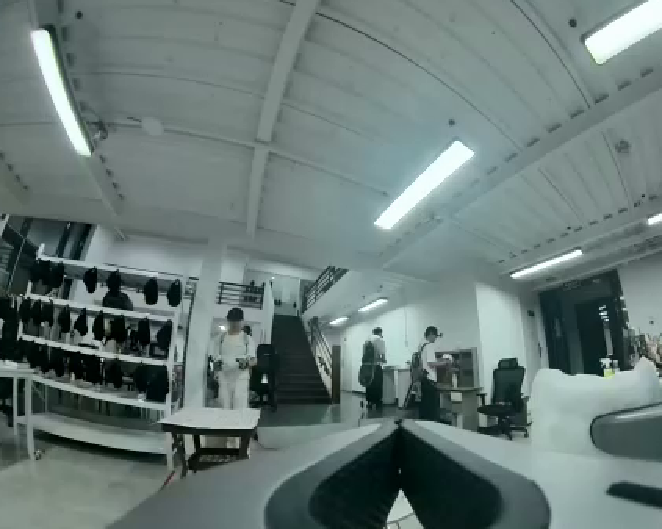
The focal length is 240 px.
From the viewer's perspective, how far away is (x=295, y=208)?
2.897m

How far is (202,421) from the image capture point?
1.355m

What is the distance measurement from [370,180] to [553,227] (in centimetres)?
264.7

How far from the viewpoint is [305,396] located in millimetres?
4519

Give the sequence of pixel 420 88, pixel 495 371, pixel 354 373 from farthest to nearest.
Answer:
pixel 354 373, pixel 495 371, pixel 420 88

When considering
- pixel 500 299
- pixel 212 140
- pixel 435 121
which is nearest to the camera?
pixel 435 121

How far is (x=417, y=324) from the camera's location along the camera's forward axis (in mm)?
4225

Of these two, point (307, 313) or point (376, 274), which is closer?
point (376, 274)

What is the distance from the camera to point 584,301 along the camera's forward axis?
321.9 centimetres

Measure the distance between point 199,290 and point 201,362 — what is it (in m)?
0.841

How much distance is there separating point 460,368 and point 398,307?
6.957 feet

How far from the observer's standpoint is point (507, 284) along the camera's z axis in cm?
349.8

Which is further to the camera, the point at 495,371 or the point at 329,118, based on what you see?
the point at 495,371

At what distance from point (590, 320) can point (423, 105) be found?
218.74 inches

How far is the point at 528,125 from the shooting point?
1.369 metres

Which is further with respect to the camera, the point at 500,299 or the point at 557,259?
the point at 500,299

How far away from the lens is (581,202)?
1.837 meters

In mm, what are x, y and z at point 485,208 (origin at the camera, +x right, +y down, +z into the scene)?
(1770, -718, 2371)

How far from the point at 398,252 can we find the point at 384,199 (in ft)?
3.200

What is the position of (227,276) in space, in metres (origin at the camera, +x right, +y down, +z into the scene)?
(-3.233, 0.310, 7.411)

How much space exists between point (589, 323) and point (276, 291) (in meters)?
7.527

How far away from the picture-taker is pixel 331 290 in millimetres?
5178

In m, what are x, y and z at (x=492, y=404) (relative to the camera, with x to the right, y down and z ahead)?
(2.190, 1.961, 2.407)
